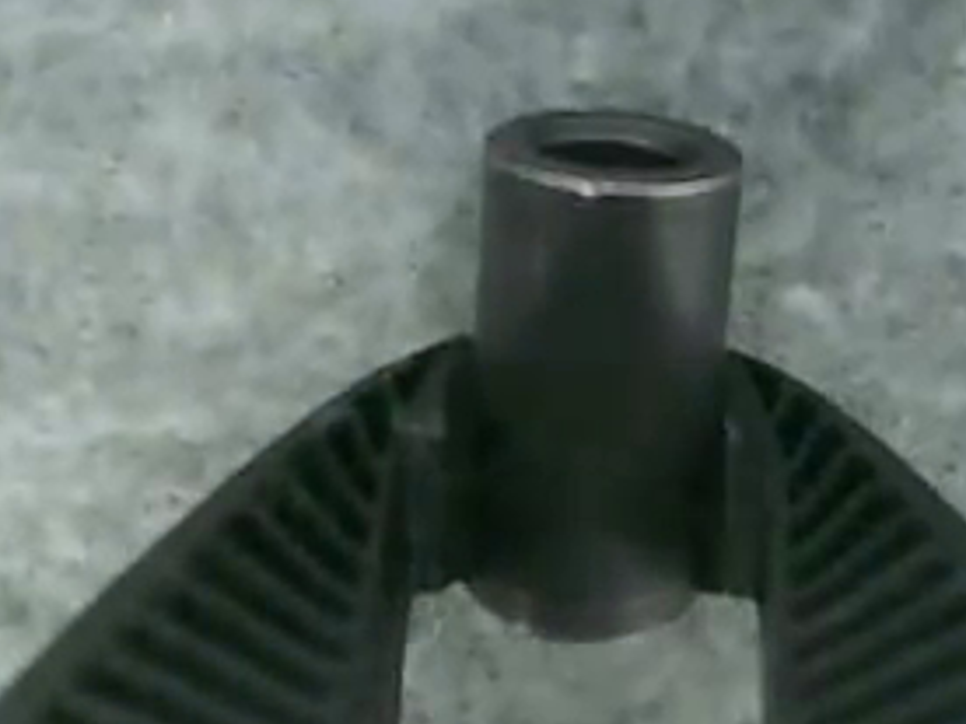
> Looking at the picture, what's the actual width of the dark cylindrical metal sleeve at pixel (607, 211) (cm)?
1.8 centimeters.
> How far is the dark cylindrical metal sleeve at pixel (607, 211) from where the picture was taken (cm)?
10.9 centimeters.
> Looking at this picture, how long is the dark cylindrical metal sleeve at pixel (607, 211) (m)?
0.039 meters.
